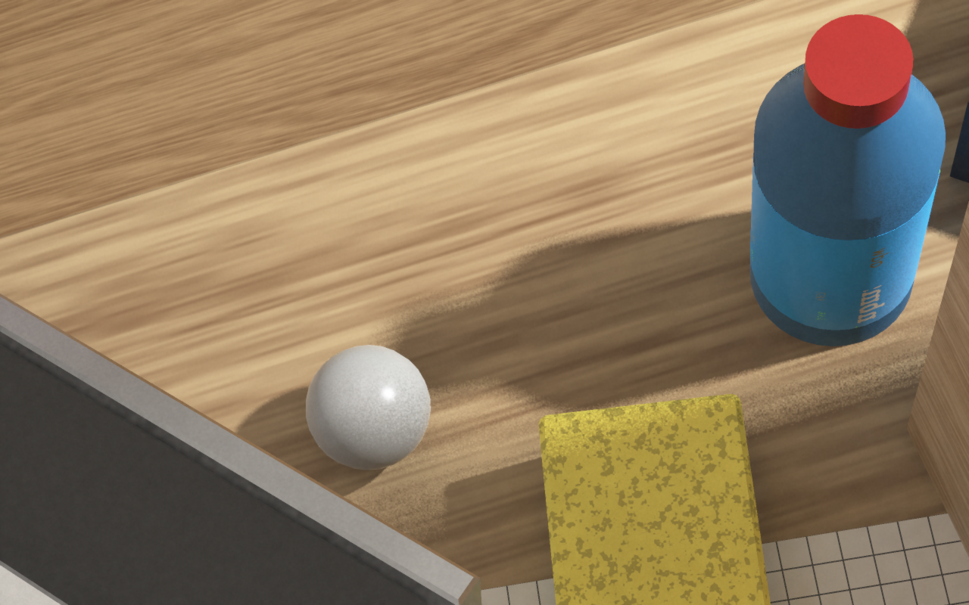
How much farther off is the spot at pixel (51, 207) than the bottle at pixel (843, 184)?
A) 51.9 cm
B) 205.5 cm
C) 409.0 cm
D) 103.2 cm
D) 103.2 cm
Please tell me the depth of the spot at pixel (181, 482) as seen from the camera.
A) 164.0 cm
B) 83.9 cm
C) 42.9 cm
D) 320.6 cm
C) 42.9 cm
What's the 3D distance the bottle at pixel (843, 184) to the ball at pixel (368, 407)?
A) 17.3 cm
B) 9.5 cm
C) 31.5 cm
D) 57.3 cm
A) 17.3 cm
